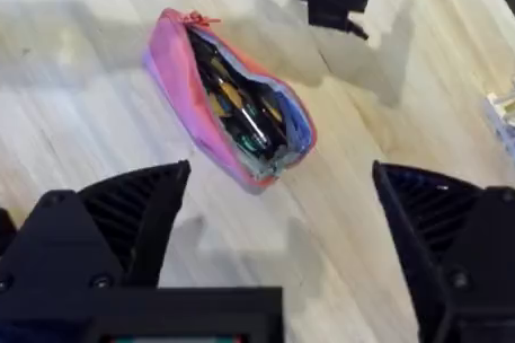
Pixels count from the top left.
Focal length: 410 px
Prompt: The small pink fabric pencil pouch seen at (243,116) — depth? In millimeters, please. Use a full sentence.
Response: The camera is separated from the small pink fabric pencil pouch seen at (243,116) by 480 millimeters.

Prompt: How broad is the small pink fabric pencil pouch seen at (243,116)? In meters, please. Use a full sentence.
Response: The real-world width of the small pink fabric pencil pouch seen at (243,116) is close to 0.103 meters.

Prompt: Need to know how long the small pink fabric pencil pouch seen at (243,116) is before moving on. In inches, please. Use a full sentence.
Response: The longest visible dimension of the small pink fabric pencil pouch seen at (243,116) is 8.6 inches.

